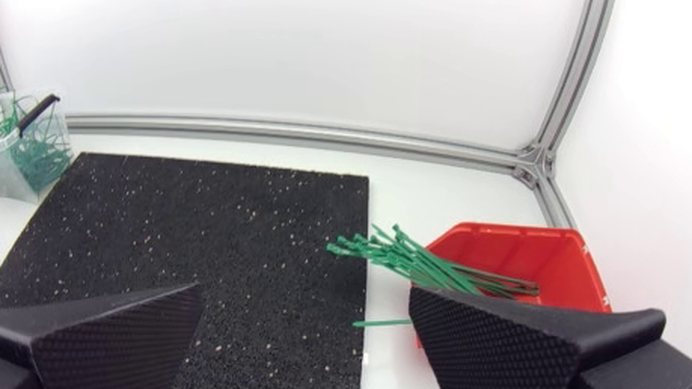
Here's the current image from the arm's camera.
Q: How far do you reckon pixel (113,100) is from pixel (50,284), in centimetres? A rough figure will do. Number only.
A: 46
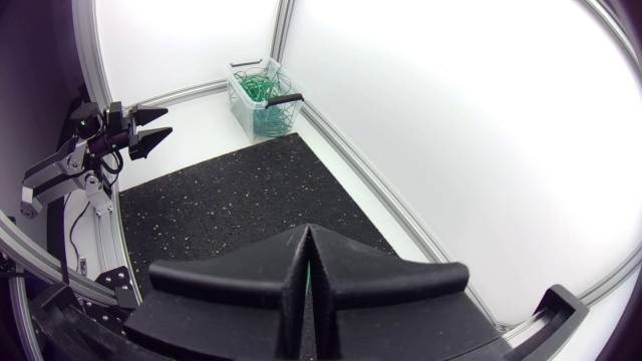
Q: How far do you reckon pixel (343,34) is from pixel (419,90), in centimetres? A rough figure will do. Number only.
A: 30
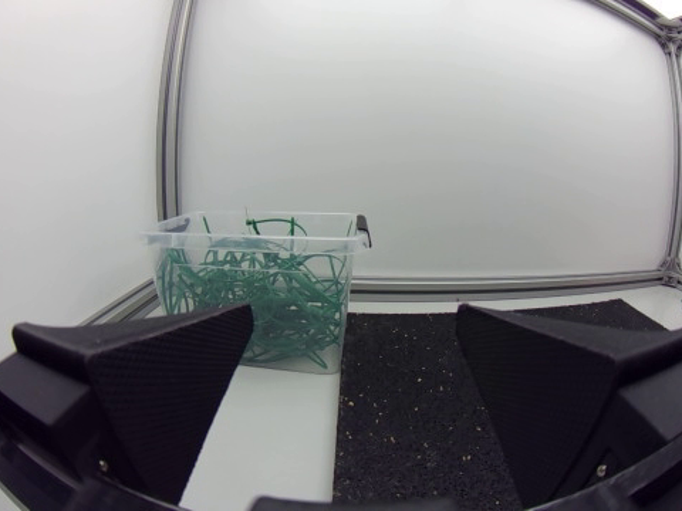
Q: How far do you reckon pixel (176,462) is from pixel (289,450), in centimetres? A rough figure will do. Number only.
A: 22
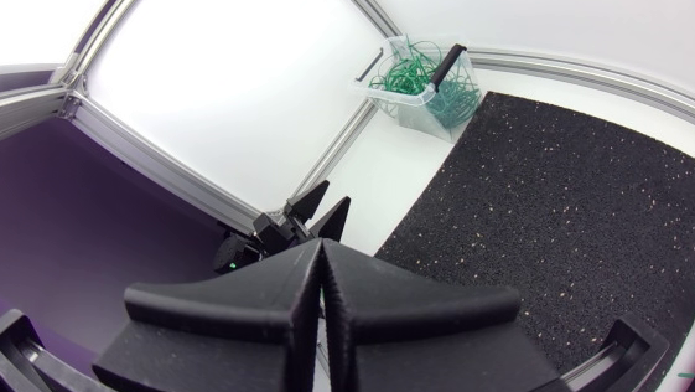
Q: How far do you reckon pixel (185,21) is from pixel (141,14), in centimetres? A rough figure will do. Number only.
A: 13
